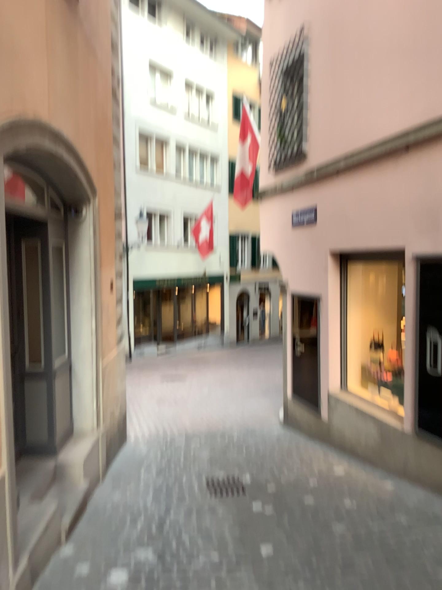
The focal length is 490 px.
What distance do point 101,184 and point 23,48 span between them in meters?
2.05

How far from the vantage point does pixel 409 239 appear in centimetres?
455

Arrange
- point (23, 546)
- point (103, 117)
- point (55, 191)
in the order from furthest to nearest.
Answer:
1. point (103, 117)
2. point (55, 191)
3. point (23, 546)

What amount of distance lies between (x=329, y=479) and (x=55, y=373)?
2.90 metres

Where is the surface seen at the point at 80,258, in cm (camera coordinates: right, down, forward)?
(-143, -36, 495)

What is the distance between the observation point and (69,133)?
407 centimetres

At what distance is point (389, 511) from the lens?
4125 millimetres

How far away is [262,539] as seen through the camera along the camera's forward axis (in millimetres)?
3705

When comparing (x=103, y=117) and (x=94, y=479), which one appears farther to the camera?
(x=103, y=117)

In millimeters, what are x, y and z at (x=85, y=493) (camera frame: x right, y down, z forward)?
(-1216, 1776, 4352)

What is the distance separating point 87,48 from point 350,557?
4684 millimetres

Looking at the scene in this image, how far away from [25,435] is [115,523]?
1.11 metres

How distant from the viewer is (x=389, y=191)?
185 inches

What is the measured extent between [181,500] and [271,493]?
862mm

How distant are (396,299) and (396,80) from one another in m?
2.03

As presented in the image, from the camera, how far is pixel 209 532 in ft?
12.6

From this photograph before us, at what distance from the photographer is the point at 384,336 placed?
4875 mm

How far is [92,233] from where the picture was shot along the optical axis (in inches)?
193

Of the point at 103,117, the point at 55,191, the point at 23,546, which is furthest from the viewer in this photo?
the point at 103,117

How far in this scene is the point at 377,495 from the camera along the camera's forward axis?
4.50 meters

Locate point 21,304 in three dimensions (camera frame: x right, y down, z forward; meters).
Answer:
(-1.77, 0.10, 4.32)

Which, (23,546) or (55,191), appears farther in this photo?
(55,191)

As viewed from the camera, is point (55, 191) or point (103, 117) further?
point (103, 117)
